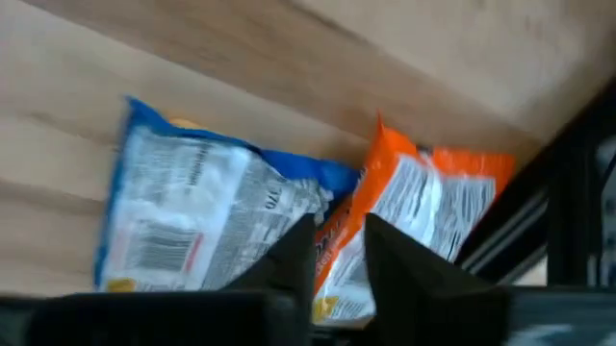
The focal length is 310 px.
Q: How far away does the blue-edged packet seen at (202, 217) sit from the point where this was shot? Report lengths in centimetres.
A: 14.7 centimetres
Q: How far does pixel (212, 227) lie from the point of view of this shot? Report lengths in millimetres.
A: 151 millimetres
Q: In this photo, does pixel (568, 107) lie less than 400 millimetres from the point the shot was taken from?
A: yes
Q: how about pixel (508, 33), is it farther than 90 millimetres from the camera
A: yes
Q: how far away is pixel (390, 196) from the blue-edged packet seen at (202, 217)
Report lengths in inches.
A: 3.7 inches
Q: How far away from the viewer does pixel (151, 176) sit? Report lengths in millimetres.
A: 130 millimetres
